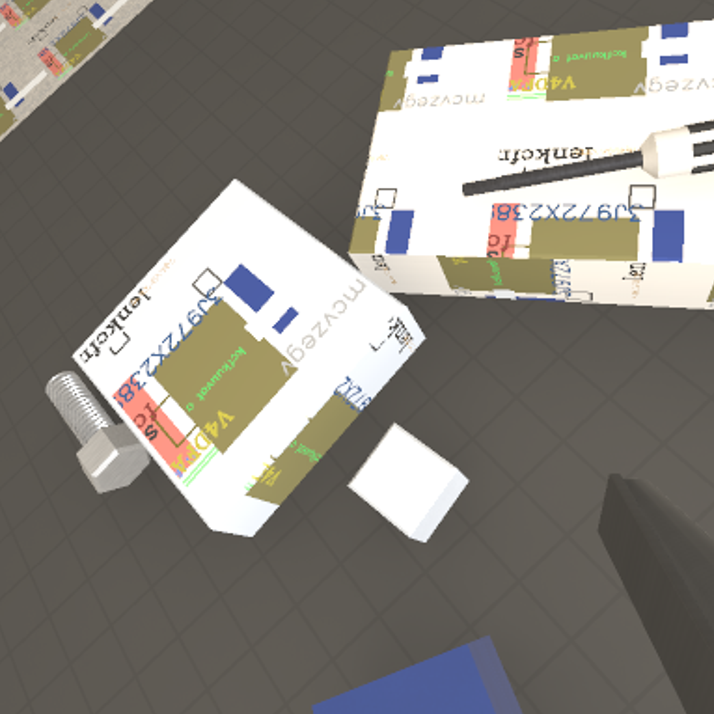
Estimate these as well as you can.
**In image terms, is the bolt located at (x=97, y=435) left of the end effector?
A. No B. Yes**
B

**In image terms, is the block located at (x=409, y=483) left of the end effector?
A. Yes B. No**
B

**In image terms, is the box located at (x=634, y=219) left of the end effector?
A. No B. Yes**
A

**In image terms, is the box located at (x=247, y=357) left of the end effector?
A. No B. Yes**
B

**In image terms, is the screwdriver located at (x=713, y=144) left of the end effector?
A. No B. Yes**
A

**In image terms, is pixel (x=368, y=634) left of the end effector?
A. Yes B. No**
B

